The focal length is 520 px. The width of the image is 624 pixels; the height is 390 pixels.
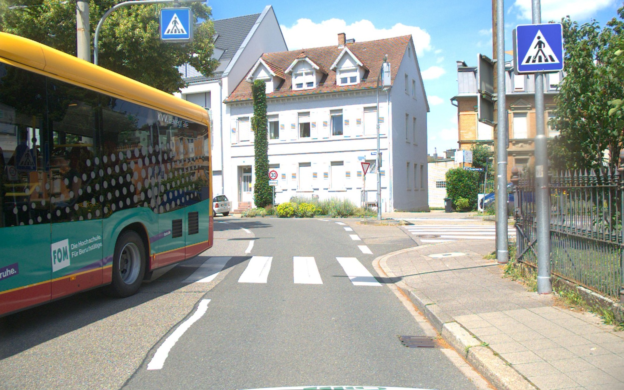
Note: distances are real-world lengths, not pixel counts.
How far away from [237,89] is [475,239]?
99.3 feet

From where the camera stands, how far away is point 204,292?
8060 mm

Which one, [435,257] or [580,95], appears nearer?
[580,95]

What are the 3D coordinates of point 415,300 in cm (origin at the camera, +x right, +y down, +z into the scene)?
(147, 154, 782)

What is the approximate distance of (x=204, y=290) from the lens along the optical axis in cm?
823

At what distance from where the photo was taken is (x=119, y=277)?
7.29 metres

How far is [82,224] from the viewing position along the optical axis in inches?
255

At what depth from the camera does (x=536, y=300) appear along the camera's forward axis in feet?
21.6

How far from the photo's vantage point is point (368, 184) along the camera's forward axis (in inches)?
1477

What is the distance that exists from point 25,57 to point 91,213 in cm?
194

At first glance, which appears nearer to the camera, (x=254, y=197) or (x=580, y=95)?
(x=580, y=95)

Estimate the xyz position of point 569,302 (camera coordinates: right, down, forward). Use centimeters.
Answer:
(301, 125, 625)

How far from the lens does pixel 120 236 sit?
735cm

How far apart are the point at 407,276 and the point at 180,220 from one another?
4264 mm

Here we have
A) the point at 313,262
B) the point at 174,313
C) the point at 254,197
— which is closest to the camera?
the point at 174,313

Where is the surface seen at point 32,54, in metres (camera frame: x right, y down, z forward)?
(-3.11, -1.43, 5.73)

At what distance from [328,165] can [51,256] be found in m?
32.9

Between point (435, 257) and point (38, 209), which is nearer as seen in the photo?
point (38, 209)

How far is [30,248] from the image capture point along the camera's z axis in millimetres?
5542

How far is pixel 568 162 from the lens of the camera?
400 inches

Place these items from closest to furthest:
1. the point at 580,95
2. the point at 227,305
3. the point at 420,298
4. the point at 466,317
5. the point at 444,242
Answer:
the point at 466,317
the point at 227,305
the point at 420,298
the point at 580,95
the point at 444,242

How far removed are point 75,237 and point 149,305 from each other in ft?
4.48

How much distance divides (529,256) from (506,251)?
2.32 metres
